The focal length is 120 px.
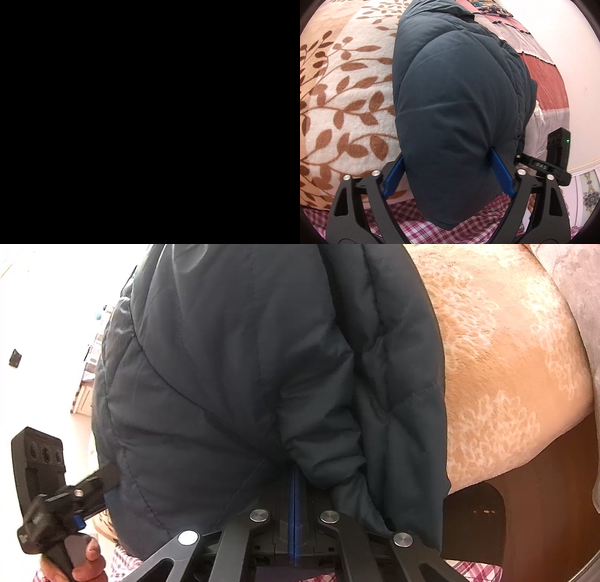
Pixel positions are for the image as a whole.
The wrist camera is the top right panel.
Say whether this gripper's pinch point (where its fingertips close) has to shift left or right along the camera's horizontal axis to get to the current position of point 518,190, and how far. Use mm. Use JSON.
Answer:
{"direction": "right", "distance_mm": 44}

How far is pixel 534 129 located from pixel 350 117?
53.0 cm

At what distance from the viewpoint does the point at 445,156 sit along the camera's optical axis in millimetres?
87

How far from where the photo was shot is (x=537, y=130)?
1.248ft

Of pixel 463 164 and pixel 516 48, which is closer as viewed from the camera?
pixel 463 164

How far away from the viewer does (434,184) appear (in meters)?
0.090

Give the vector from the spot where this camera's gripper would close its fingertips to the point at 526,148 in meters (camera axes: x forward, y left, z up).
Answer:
(0.233, -0.310, -0.076)

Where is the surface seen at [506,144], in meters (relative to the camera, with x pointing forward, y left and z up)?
(0.129, -0.074, -0.030)

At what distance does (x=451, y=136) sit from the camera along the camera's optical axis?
8.8 cm

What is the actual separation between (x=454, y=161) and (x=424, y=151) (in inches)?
1.00

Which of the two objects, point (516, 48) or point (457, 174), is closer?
point (457, 174)

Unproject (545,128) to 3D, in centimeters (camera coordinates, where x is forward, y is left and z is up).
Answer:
(42.2, -48.6, -3.7)

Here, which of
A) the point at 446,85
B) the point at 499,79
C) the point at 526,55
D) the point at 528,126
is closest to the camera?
the point at 446,85

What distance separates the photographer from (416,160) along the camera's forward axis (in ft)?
0.291

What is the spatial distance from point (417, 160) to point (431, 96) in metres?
0.053

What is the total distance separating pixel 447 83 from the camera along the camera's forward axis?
0.277ft

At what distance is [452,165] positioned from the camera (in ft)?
0.293

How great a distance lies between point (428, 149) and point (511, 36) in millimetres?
840

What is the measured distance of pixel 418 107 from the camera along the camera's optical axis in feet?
0.289

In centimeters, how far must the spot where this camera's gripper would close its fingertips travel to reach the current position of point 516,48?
72.8

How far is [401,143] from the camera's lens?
0.096m

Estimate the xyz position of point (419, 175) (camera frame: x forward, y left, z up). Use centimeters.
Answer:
(9.0, 2.5, -4.9)

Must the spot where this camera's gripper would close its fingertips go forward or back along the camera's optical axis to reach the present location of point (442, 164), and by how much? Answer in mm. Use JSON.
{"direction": "back", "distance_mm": 43}

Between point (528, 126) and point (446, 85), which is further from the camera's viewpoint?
point (528, 126)

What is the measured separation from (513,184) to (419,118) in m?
0.086

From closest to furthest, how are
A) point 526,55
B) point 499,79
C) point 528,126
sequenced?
point 499,79 < point 528,126 < point 526,55

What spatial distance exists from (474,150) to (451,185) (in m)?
0.037
